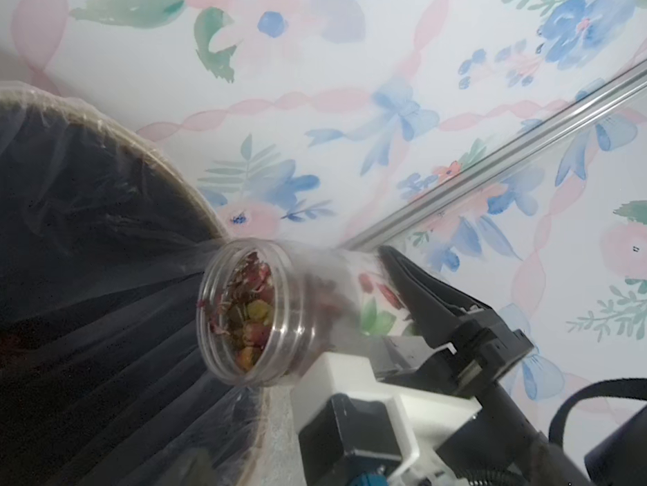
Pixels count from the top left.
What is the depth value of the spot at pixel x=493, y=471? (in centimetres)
It's about 22.3 cm away.

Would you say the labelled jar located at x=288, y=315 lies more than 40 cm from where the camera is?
No

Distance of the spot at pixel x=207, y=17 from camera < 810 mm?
Yes

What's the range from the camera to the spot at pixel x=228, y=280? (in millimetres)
238 mm or so.

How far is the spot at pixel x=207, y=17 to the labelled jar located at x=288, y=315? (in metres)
Straight line: 0.337 m.

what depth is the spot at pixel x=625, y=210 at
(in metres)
It's roughly 0.690 m from the lens.

